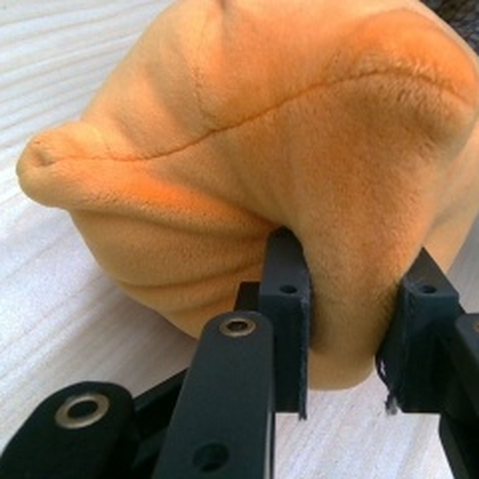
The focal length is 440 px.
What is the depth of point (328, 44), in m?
0.073
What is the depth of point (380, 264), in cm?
8.2
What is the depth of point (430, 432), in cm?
16.3
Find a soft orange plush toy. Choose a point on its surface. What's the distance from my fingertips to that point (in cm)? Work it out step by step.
Where the fingertips would meet: pixel (338, 268), depth ≈ 11.4 cm
Soft orange plush toy: pixel (294, 114), depth ≈ 7.6 cm
Forward = object depth − fingertip depth = 7.6 − 11.4 = -3.8 cm
Right of the fingertips ≈ -1.1 cm
Down from the fingertips ≈ -2.9 cm
Total distance = √(forward² + right² + down²) = √((-3.8)² + (-1.1)² + (-2.9)²) = 4.9 cm
